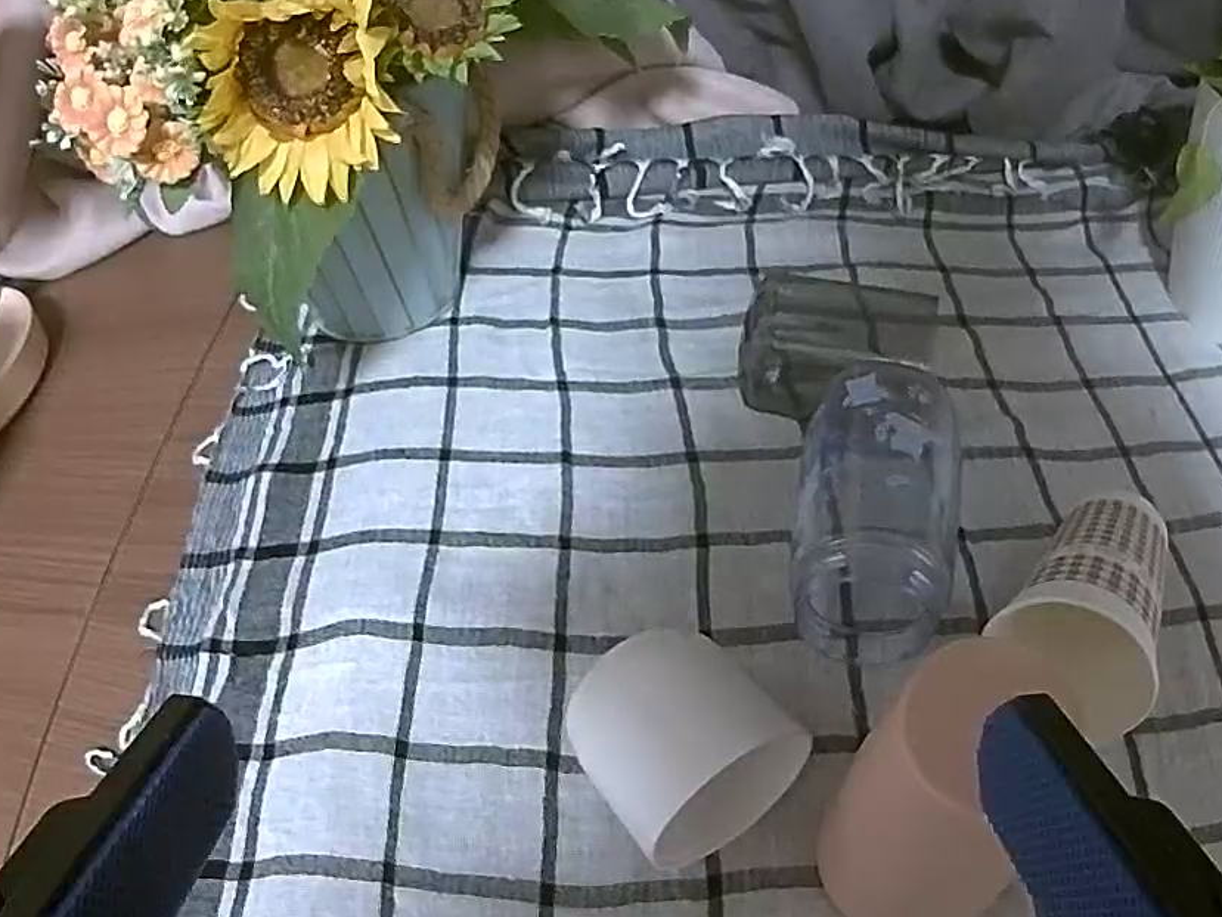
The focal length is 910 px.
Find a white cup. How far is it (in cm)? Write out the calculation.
Position in the image: (670, 731)
Edges: (603, 799), (752, 680)
Apparent size = sqrt((752 - 603)^2 + (799 - 680)^2) = 191 px
True size ≈ 6.3 cm
Distance from the camera = focal length * true size / apparent size = 910 * 6.3 / 191 = 30.0 cm
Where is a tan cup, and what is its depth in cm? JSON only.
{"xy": [908, 858], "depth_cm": 23.5}
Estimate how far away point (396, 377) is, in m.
0.496
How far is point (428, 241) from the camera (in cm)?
48.5
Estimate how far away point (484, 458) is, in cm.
44.9
